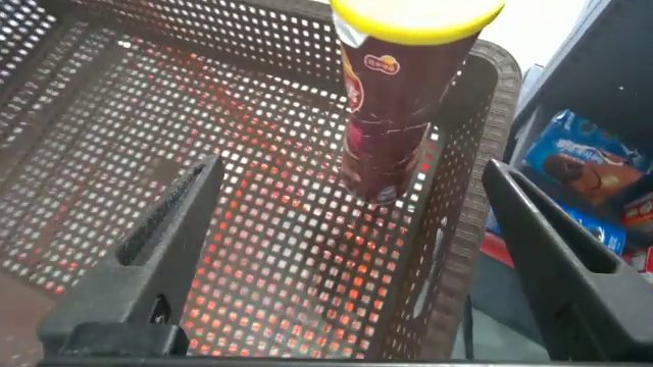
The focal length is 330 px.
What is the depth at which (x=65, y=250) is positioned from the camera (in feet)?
1.031

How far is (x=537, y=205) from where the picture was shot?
0.327 ft

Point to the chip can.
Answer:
(393, 112)

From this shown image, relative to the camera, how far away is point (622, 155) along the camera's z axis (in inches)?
18.28

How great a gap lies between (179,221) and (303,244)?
0.731 ft

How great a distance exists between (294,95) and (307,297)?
0.680 feet

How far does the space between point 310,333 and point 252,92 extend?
25.2cm

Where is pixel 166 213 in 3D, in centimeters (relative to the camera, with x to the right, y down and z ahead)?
(-4.6, 0.7, 9.4)

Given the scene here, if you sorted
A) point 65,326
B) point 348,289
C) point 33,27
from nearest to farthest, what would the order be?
point 65,326
point 348,289
point 33,27

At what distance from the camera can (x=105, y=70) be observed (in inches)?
15.14

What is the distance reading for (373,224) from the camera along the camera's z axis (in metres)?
0.306

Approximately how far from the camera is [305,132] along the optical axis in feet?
1.127

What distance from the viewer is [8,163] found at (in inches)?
13.83

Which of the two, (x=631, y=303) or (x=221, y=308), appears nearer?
(x=631, y=303)

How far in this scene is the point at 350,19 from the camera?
11.2 centimetres

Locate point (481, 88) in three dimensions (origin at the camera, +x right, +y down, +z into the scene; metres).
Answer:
(0.124, -0.080, 0.267)

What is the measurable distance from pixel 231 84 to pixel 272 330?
261 millimetres

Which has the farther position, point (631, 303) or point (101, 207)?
point (101, 207)
